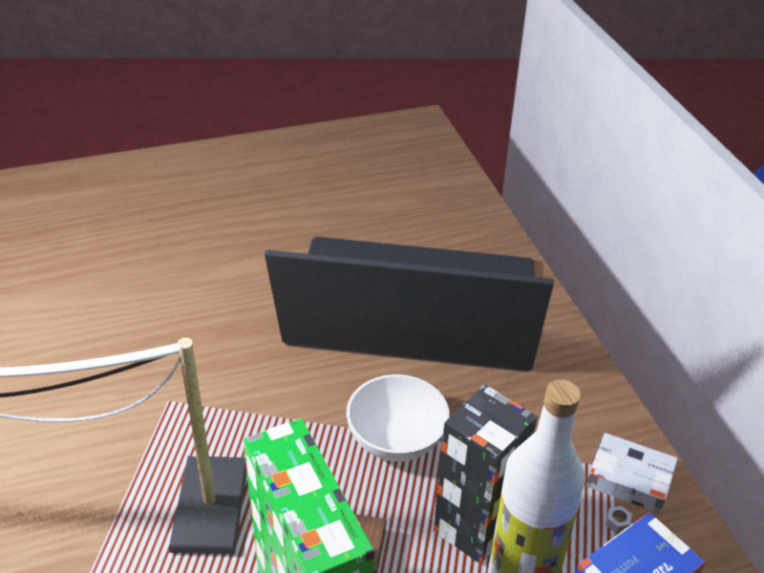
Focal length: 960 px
Measure how far the box @ 632,473 and pixel 317,279 are from each other. Report lengths in cm. Digits only. 43.8
How far does the box @ 632,473 lie from the point of view of this shot in cm? Digits only. 113.2
How far is the bottle @ 541,492 from me, looking through this camera in cm? Digits only. 90.0
Quick one: depth of pixel 368,293 in cm? Digits only. 117.8
What's the depth of the laptop @ 411,302 in this frame in cm? Digits only. 118.1
Can you measure the bottle @ 541,492 to the laptop @ 411,302 in cm? Digits only. 34.8
Find the distance between the bowl @ 397,416 and the camera. Report lengths in cm. Digits only. 121.7
